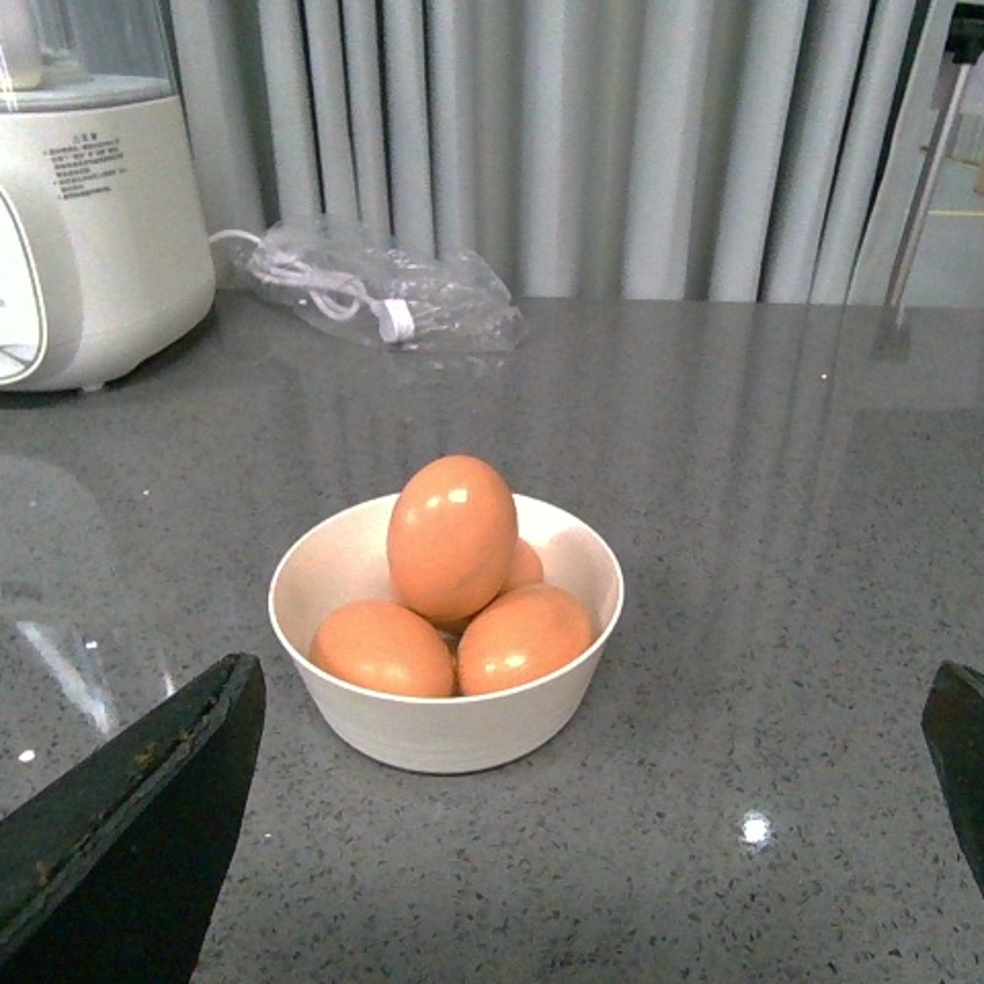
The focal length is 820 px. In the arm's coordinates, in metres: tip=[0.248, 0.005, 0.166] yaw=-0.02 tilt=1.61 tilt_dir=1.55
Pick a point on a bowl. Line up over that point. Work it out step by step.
Bowl: pixel (443, 722)
Going straight down, the gripper lands: below the image
Error right in the image ≈ -0.031 m
Error up in the image ≈ 0.101 m
Image right, in the arm's axes = (cos(yaw), sin(yaw)) = (cos(-0.02), sin(-0.02)) = (1.000, -0.020)
Image up, in the arm's axes = (-sin(yaw), cos(yaw)) = (0.020, 1.000)
Move = error right × image right + error up × image up = -0.031 × (1.000, -0.020) + 0.101 × (0.020, 1.000) = (-0.029, 0.102) m
Goal = tip + move = (0.248, 0.005) + (-0.029, 0.102) = (0.219, 0.107) m
Distance to move = √((-0.029)² + 0.102²) = 0.106 m
Lined up before the move (within 0.02 m)? 0.106 ≥ 0.02, so no
